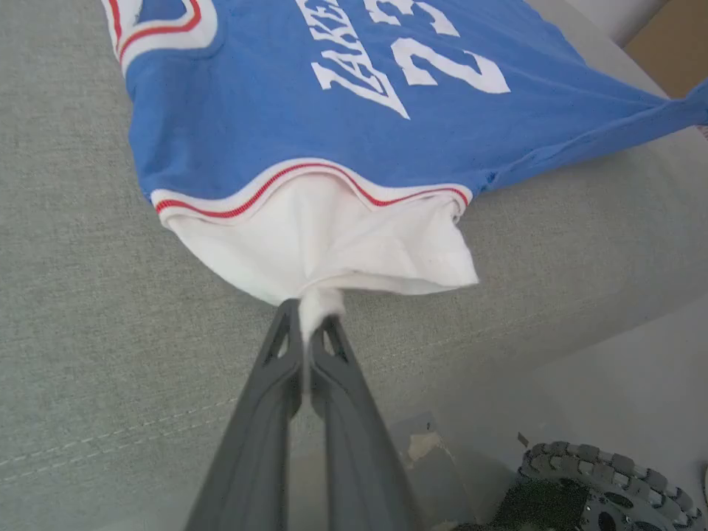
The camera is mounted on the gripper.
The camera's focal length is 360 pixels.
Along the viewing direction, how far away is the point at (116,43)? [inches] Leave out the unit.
7.6

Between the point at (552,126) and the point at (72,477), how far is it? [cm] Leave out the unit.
38.7

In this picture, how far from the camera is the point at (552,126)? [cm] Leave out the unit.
31.2

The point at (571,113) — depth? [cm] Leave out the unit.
32.9

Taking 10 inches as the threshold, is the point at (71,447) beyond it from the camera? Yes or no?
no

